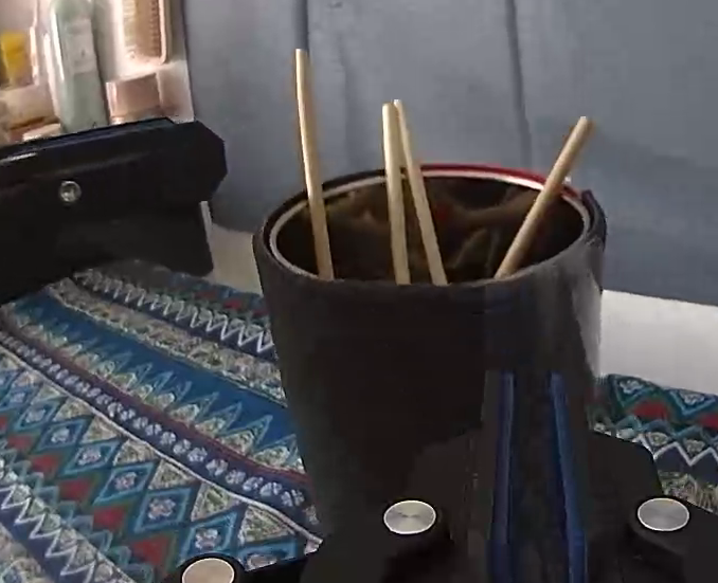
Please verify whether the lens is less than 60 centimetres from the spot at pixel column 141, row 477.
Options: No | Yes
Yes
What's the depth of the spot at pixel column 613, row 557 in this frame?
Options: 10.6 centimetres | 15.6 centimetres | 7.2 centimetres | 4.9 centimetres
7.2 centimetres
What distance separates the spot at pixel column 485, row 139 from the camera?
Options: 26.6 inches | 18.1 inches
18.1 inches
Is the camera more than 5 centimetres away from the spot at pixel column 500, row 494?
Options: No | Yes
Yes
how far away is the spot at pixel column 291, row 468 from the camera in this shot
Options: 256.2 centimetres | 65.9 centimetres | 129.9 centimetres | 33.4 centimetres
33.4 centimetres
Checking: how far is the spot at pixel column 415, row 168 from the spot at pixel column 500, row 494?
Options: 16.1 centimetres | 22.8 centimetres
16.1 centimetres
